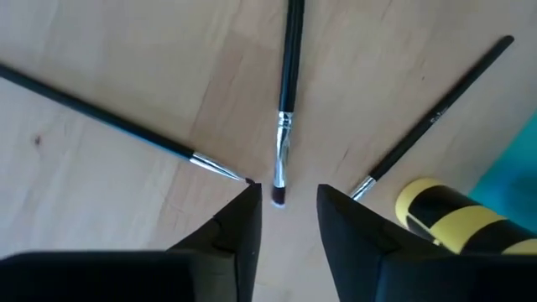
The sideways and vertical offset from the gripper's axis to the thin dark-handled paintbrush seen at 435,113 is 8 centimeters to the right and 2 centimeters up.
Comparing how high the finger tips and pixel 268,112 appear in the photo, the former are lower.
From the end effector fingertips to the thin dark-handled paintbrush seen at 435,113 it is 10 centimeters.
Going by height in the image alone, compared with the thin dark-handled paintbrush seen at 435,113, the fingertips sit lower.
